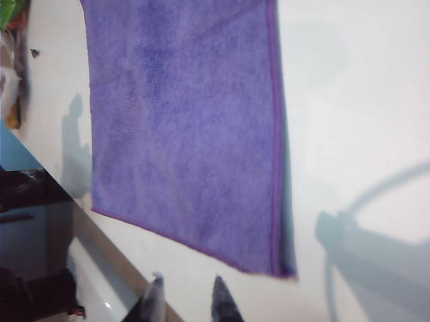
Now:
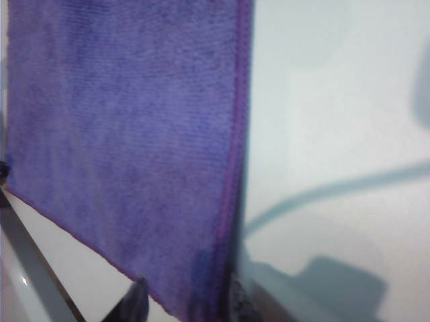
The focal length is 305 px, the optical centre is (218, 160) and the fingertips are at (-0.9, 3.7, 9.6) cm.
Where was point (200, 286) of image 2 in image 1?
[263, 240]
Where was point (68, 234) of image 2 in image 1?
[153, 233]
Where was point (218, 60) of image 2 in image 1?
[258, 75]
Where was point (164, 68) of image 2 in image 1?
[219, 88]
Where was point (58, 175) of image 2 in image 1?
[140, 187]
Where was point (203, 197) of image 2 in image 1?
[259, 173]
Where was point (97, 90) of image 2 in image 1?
[171, 113]
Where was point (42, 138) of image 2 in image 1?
[125, 161]
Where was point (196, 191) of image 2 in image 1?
[253, 170]
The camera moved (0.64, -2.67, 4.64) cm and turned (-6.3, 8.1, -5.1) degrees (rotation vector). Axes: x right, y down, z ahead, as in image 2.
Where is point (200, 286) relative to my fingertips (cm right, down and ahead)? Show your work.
Same point in image 1: (263, 240)
Lens distortion: small
With the camera's turn undone = (263, 240) rotated by (6.3, -8.1, 5.1) degrees = (213, 206)
Shift in y = 206 - 286 = -80 px
Pixels from centre = 206 - 160 = 46 px
Depth = (focal length * move down - pixels from centre * move ahead) / shift = (305 * (-2.67) - 46 * 4.64) / (-80) = (-814.35 - 213.44) / (-80) = -1027.79 / (-80) = 12.8 cm
Right of the camera = (x - centre x) * depth / focal length = (200 - 218) * 12.8 / 305 = -0.8 cm
Down from the camera = (y - centre y) * depth / focal length = (286 - 160) * 12.8 / 305 = 5.3 cm
Offset = (right, down, depth) - fingertips = (-0.8, 5.3, 12.8) - (-0.9, 3.7, 9.6) = (0.1, 1.6, 3.2) cm
Between the fingers? no
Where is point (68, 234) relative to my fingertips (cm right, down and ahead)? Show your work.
Same point in image 1: (153, 233)
Lens distortion: small
With the camera's turn undone = (153, 233) rotated by (6.3, -8.1, 5.1) degrees = (103, 193)
Shift in y = 193 - 234 = -41 px
Pixels from centre = 193 - 160 = 33 px
Depth = (focal length * move down - pixels from centre * move ahead) / shift = (305 * (-2.67) - 33 * 4.64) / (-41) = (-814.35 - 153.12) / (-41) = -967.47 / (-41) = 23.6 cm
Right of the camera = (x - centre x) * depth / focal length = (68 - 218) * 23.6 / 305 = -11.6 cm
Down from the camera = (y - centre y) * depth / focal length = (234 - 160) * 23.6 / 305 = 5.7 cm
Offset = (right, down, depth) - fingertips = (-11.6, 5.7, 23.6) - (-0.9, 3.7, 9.6) = (-10.7, 2.0, 14.0) cm
Between the fingers? no
